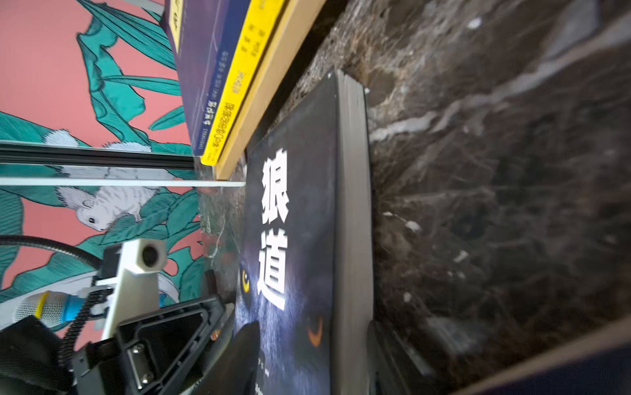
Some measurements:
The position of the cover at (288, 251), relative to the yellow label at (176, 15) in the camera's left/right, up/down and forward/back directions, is 4.0 inches to the right, 6.8 inches down and 2.4 inches back.
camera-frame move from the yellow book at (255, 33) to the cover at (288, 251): 0.5 inches to the right, 3.9 inches down and 0.8 inches forward
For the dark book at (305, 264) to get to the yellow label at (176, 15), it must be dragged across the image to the left.
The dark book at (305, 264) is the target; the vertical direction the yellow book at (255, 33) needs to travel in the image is down.
